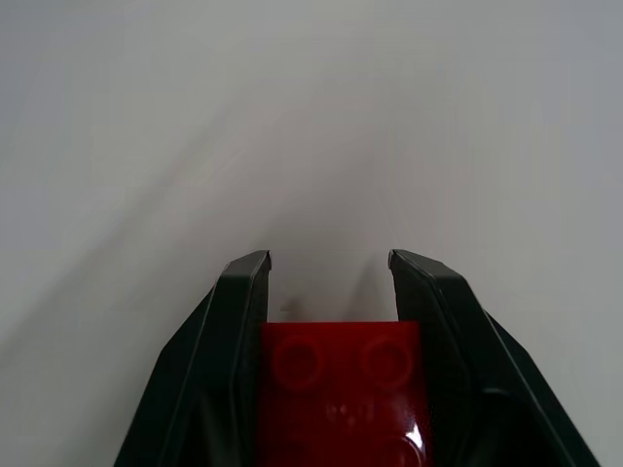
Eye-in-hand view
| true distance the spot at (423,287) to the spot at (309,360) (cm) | 2.5 |
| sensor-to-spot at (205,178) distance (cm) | 13.1 |
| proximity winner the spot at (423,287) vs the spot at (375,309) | spot at (423,287) |
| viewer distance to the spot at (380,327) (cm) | 7.3 |
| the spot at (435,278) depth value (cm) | 7.1 |
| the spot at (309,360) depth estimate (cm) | 6.8 |
